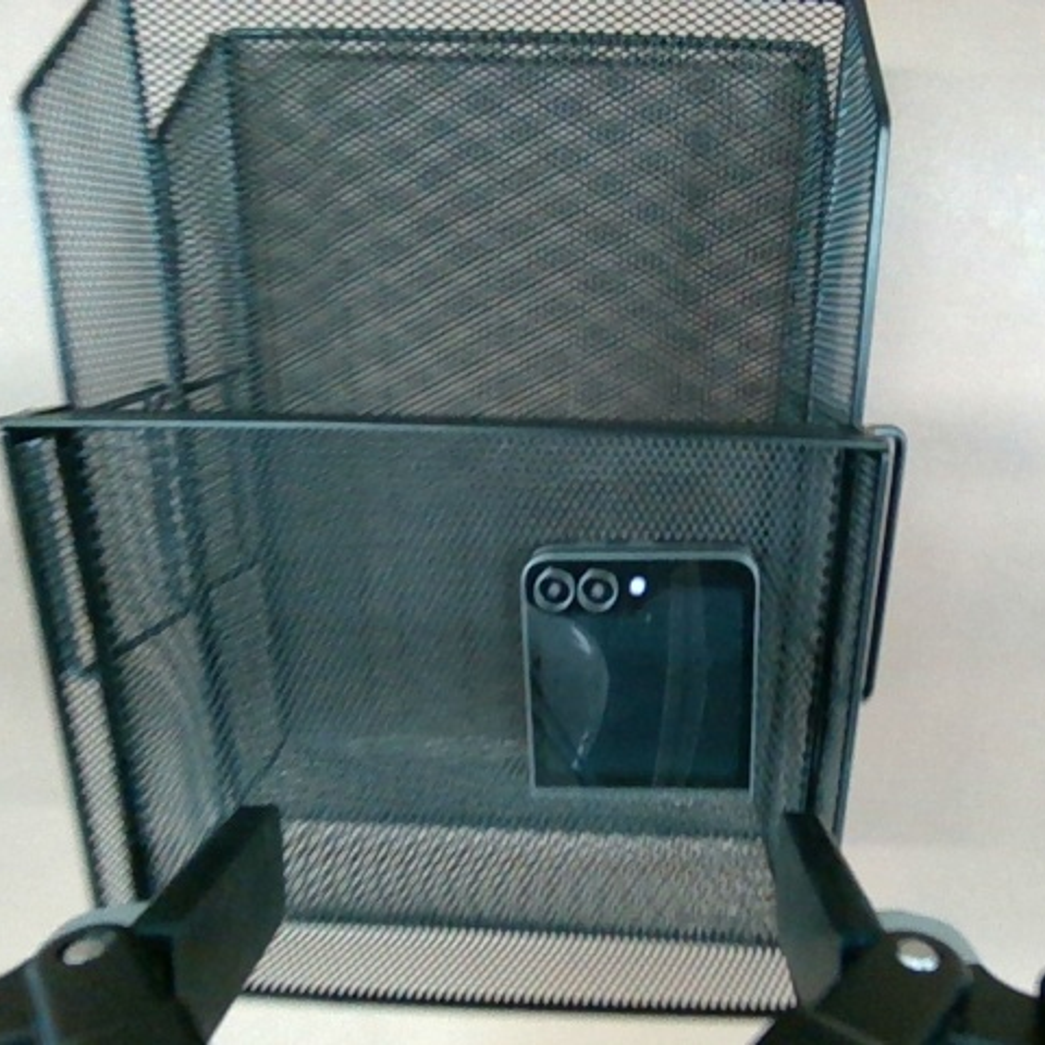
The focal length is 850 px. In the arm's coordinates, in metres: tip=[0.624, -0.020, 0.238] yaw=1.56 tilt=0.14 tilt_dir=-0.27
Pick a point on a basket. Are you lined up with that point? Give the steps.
Basket: at (436, 284)
Where the gripper would land: (566, 638)
Offset right in the image ≈ -0.062 m
Offset up in the image ≈ 0.110 m
Image right, in the arm's axes = (cos(yaw), sin(yaw)) = (cos(1.56), sin(1.56)) = (0.011, 1.000)
Image up, in the arm's axes = (-sin(yaw), cos(yaw)) = (-1.000, 0.011)
Move = offset right × image right + offset up × image up = -0.062 × (0.011, 1.000) + 0.110 × (-1.000, 0.011) = (-0.111, -0.061) m
Target = tip + move = (0.624, -0.020) + (-0.111, -0.061) = (0.513, -0.081) m
Distance to move = √((-0.111)² + (-0.061)²) = 0.127 m
Lined up (within 0.02 m)? 0.127 ≥ 0.02, so no
